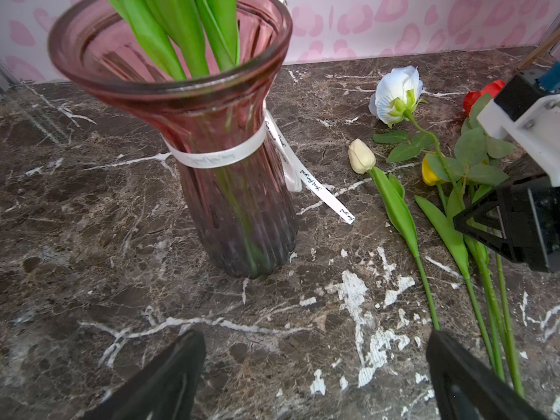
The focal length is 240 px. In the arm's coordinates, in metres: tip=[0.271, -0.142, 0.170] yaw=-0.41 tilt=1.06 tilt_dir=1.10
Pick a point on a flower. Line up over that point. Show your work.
Flower: at (396, 97)
Where the gripper would land: (297, 362)
Gap right in the picture ~ 0.129 m
Gap up in the picture ~ 0.305 m
Picture right, in the arm's axes = (cos(yaw), sin(yaw)) = (cos(-0.41), sin(-0.41)) = (0.917, -0.399)
Picture up, in the arm's axes = (-sin(yaw), cos(yaw)) = (0.399, 0.917)
Move = gap right * picture right + gap up * picture up = 0.129 * (0.917, -0.399) + 0.305 * (0.399, 0.917) = (0.240, 0.228) m
Goal = tip + move = (0.271, -0.142) + (0.240, 0.228) = (0.511, 0.086) m
Length of the move = sqrt(0.240**2 + 0.228**2) = 0.331 m
Already lined up (within 0.02 m)? 0.331 >= 0.02, so no
